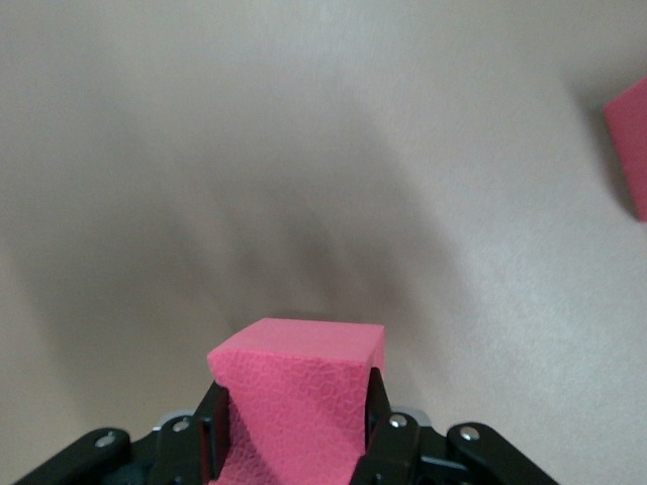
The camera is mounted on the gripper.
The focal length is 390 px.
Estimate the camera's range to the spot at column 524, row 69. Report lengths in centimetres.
~20.0 cm.

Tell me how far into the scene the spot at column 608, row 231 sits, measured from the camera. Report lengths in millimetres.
~189 mm.

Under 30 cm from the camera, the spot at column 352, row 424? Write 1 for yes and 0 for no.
1

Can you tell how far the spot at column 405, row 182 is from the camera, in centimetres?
~21.4 cm.

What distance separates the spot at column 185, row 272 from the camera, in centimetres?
~24.5 cm.

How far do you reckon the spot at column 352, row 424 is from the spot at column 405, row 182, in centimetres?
~13.3 cm.

